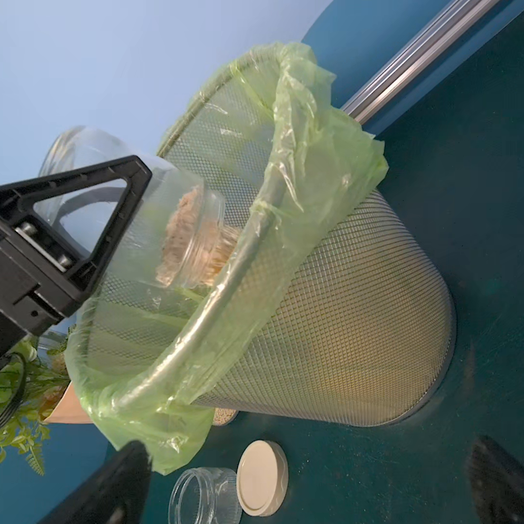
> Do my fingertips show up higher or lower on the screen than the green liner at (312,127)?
lower
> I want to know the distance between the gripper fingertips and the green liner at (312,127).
13.2 cm
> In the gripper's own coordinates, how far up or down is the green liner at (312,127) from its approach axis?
7.6 cm up
